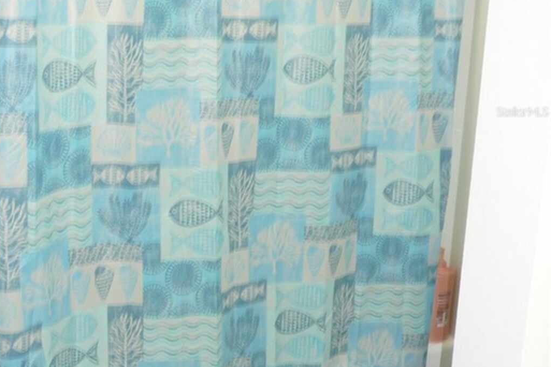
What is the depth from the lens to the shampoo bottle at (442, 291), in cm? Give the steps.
Edge pixels: (444, 251), (434, 343)
Actual size parallel to the image plane ≈ 27.0 cm
Size in pixels = √((444 - 434)² + (343 - 251)²) = 93 px
Focal length ≈ 740 px
Distance from the camera = focal length × actual size / size in pixels = 740 × 27.0 / 93 = 214.8 cm
